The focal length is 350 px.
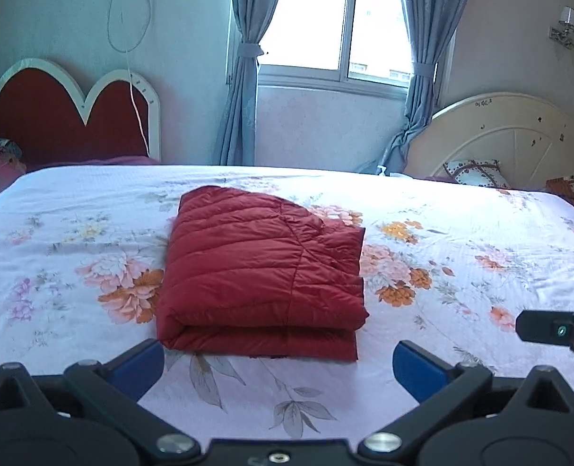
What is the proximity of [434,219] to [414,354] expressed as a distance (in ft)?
2.299

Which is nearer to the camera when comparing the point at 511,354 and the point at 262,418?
the point at 262,418

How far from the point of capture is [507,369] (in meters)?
0.354

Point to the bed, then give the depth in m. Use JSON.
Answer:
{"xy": [462, 285], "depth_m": 0.524}

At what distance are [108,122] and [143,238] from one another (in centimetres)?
127.1

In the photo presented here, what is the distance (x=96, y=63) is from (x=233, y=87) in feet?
2.310

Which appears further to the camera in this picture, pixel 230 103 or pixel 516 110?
pixel 516 110

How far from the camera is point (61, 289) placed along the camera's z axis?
1.272 feet

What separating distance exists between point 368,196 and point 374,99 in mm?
1114

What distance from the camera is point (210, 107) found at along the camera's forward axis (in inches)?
63.33

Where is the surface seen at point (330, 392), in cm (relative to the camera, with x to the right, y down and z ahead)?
(4.4, 15.4, 31.9)

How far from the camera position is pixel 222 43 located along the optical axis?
1.481m

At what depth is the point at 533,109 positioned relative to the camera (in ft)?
5.547

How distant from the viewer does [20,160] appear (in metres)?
1.421

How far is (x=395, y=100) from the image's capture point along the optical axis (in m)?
1.718

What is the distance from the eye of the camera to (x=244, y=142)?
156.7 centimetres

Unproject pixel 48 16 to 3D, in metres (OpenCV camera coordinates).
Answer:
(-1.166, -1.114, 1.206)

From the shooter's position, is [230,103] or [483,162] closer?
[230,103]
